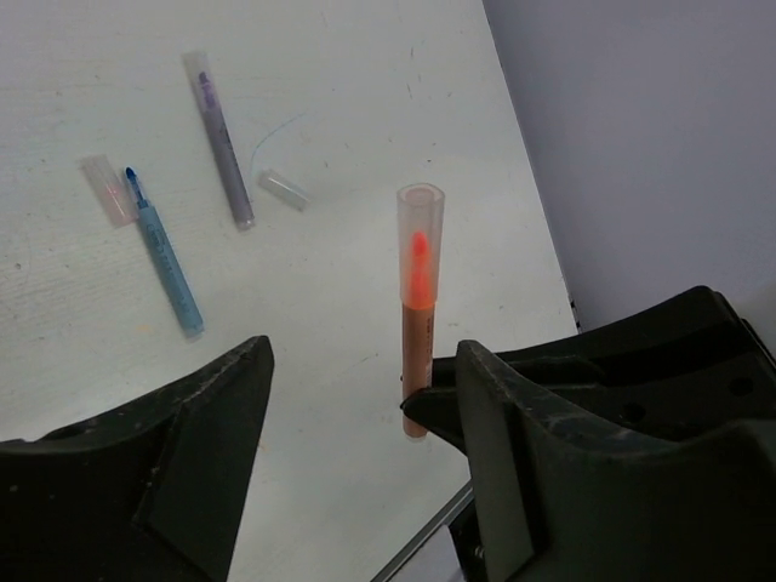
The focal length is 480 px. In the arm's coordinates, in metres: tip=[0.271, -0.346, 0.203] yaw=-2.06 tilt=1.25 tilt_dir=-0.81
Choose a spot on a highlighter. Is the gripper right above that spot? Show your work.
Highlighter: at (421, 200)
Going straight down, the gripper lands at: (159, 375)
Error right in the image ≈ -0.006 m, after correcting for the viewing angle (in raw pixels, the point is right of the landing spot)
Error up in the image ≈ 0.037 m
Image right, in the arm's axes = (cos(yaw), sin(yaw)) = (cos(-2.06), sin(-2.06)) = (-0.470, -0.883)
Image up, in the arm's axes = (-sin(yaw), cos(yaw)) = (0.883, -0.470)
Move = error right × image right + error up × image up = -0.006 × (-0.470, -0.883) + 0.037 × (0.883, -0.470) = (0.035, -0.012) m
Target = tip + move = (0.271, -0.346) + (0.035, -0.012) = (0.306, -0.358) m
Distance to move = √(0.035² + (-0.012)²) = 0.037 m
Lined up (within 0.02 m)? 0.037 ≥ 0.02, so no
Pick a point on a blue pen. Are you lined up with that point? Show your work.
Blue pen: at (173, 281)
Going straight down, the gripper lands at: (159, 375)
Error right in the image ≈ -0.001 m
Error up in the image ≈ 0.055 m
Image right, in the arm's axes = (cos(yaw), sin(yaw)) = (cos(-2.06), sin(-2.06)) = (-0.470, -0.883)
Image up, in the arm's axes = (-sin(yaw), cos(yaw)) = (0.883, -0.470)
Move = error right × image right + error up × image up = -0.001 × (-0.470, -0.883) + 0.055 × (0.883, -0.470) = (0.049, -0.025) m
Target = tip + move = (0.271, -0.346) + (0.049, -0.025) = (0.320, -0.371) m
Distance to move = √(0.049² + (-0.025)²) = 0.055 m
Lined up (within 0.02 m)? 0.055 ≥ 0.02, so no
